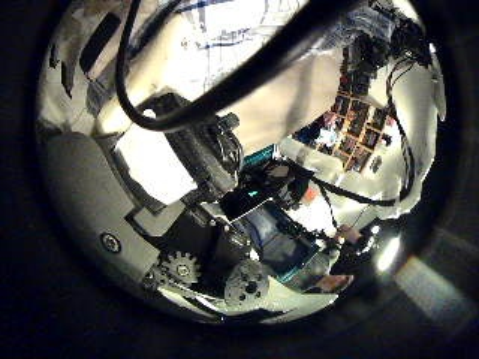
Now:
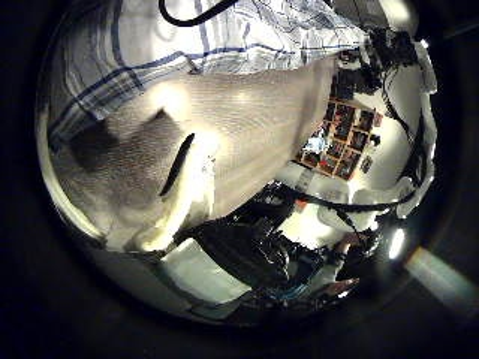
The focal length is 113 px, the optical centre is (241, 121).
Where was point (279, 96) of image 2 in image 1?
[276, 83]
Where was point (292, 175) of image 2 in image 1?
[294, 149]
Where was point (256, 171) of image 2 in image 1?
[258, 129]
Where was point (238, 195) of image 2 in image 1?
[250, 142]
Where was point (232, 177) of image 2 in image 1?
[247, 125]
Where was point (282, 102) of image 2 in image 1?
[278, 87]
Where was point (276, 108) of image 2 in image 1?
[274, 90]
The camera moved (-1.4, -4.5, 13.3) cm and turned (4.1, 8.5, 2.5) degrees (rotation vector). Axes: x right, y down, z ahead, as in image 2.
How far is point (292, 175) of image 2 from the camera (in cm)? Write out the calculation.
Match in image 1: (294, 149)
Lens distortion: too large to triangulate
Depth ~ 36.9 cm
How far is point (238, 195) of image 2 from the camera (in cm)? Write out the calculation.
Match in image 1: (250, 142)
Lens distortion: too large to triangulate
Depth ~ 16.9 cm
